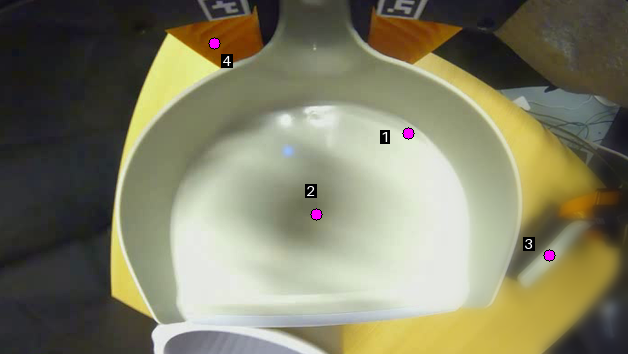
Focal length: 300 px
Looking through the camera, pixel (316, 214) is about 167 mm away.
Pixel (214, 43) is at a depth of 100 mm.
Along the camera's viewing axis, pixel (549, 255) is 297 mm out.
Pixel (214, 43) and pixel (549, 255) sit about 453 mm from each other.
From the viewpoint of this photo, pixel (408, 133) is 159 mm away.
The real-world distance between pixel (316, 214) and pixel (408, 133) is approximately 75 mm.
